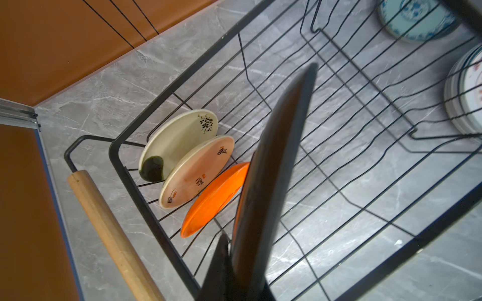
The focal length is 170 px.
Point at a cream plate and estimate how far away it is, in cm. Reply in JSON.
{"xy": [203, 162], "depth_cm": 31.1}
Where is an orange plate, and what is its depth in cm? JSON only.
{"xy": [218, 193], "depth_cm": 24.3}
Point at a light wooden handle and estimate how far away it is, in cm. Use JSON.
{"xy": [143, 286], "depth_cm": 16.8}
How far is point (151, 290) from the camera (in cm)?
17.0
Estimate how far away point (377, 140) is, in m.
0.32
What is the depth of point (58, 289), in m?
0.39
